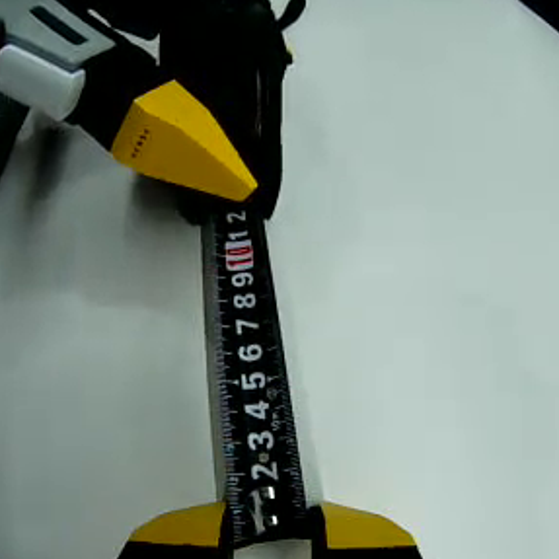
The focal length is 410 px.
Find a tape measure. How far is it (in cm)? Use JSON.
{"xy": [250, 384], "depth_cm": 12.0}
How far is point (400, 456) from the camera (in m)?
0.134
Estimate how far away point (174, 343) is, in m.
0.152
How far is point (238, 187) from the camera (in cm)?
13.7
